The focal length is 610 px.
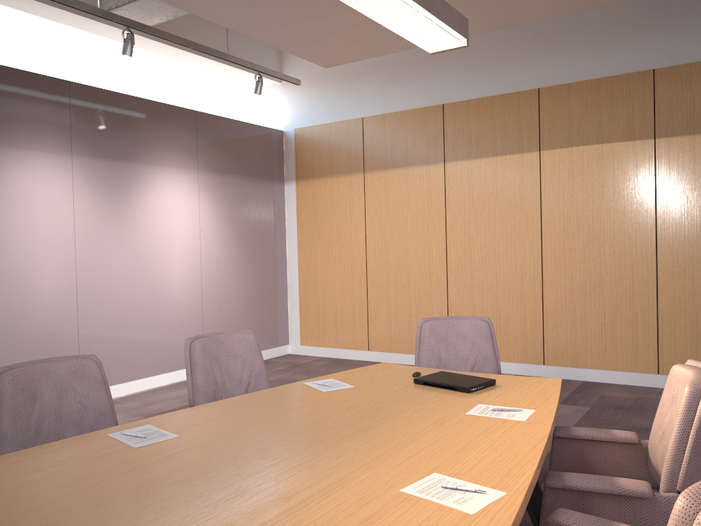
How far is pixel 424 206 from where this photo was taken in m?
7.12

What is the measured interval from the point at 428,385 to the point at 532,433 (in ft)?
2.71

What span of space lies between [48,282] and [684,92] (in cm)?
607

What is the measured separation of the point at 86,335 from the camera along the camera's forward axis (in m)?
5.76

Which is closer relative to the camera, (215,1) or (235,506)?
(235,506)

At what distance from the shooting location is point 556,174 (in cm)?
628

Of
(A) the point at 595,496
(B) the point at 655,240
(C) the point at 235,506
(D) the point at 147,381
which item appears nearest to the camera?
(C) the point at 235,506

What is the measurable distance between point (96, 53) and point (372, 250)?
374cm

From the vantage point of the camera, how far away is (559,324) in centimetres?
632

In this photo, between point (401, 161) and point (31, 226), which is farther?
point (401, 161)

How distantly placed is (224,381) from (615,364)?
4291 millimetres

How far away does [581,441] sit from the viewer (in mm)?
2549

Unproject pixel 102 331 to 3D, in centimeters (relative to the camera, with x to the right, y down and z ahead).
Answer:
(-241, 66, 590)

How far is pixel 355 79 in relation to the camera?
759 cm

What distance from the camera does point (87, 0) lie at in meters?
5.81

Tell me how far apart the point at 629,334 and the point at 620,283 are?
1.65ft

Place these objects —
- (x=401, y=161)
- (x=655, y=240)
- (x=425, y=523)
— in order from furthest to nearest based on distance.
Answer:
1. (x=401, y=161)
2. (x=655, y=240)
3. (x=425, y=523)

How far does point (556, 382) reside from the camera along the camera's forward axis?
2.88m

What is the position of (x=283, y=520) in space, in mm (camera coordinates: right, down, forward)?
(-165, 628, 1482)

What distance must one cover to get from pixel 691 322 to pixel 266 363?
4730 millimetres

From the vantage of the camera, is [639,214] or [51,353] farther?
[639,214]

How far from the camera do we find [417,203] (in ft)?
23.5

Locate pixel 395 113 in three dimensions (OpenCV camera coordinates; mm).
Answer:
(538, -1795, 7286)
